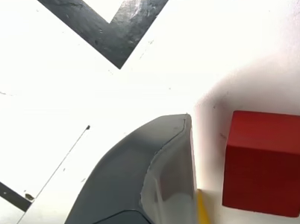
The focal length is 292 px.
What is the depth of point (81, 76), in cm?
18.1
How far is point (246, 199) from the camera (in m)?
0.15
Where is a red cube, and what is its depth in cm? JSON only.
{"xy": [268, 162], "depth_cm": 13.6}
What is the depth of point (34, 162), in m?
0.23
